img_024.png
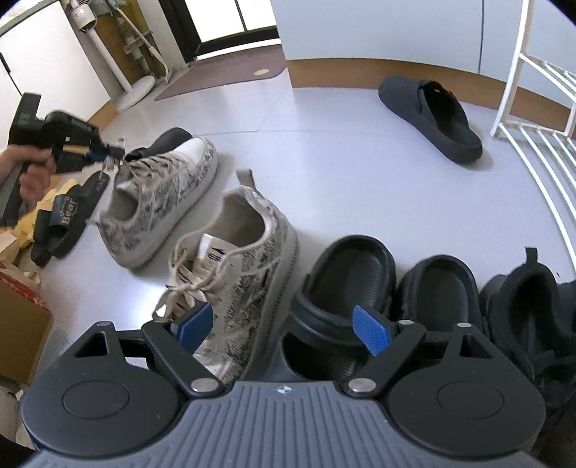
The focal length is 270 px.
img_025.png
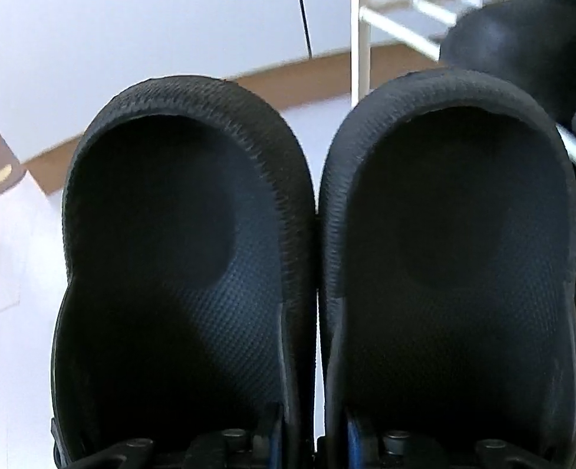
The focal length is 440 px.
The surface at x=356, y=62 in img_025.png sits 44 cm from the camera.
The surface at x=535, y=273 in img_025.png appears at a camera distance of 11 cm.
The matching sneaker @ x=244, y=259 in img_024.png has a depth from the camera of 25 cm.
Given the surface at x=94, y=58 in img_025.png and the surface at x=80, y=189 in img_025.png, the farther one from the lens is the surface at x=94, y=58 in img_025.png.
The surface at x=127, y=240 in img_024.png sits 33 cm from the camera.
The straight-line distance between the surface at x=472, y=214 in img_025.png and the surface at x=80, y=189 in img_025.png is 11 cm.
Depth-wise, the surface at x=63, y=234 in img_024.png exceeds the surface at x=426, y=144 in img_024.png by 7 cm.
